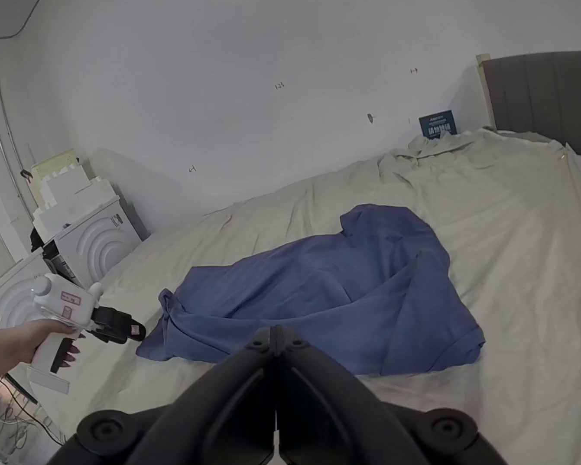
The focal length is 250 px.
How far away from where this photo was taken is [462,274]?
0.32 metres

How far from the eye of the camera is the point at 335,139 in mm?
1083

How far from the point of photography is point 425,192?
57.0cm

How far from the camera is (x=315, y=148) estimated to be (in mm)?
1123

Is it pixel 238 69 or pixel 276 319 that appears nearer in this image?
pixel 276 319

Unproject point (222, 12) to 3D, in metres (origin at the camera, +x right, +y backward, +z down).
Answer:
(-0.310, -0.843, -1.065)

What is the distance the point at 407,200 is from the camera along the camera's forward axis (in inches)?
22.67

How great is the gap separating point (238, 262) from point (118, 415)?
1.869ft

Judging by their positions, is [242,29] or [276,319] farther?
[242,29]

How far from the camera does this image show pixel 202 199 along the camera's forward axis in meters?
1.38

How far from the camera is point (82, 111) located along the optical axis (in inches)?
47.74

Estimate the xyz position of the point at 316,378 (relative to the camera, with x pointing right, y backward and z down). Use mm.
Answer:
(9, -70, 47)

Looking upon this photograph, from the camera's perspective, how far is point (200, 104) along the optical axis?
1104 millimetres

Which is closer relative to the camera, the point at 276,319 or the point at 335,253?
the point at 276,319

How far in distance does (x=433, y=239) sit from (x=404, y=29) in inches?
39.31

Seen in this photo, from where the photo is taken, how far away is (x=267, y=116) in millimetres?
1087

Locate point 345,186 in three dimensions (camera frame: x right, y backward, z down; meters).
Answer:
(0.194, -0.833, -0.157)

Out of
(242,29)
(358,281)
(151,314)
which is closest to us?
(358,281)

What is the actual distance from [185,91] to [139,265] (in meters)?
0.91

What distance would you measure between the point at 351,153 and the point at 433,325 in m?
0.98

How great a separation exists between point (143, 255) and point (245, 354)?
4.014 ft

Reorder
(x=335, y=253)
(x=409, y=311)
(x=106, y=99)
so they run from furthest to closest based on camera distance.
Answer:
1. (x=106, y=99)
2. (x=335, y=253)
3. (x=409, y=311)

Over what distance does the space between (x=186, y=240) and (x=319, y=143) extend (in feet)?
2.45
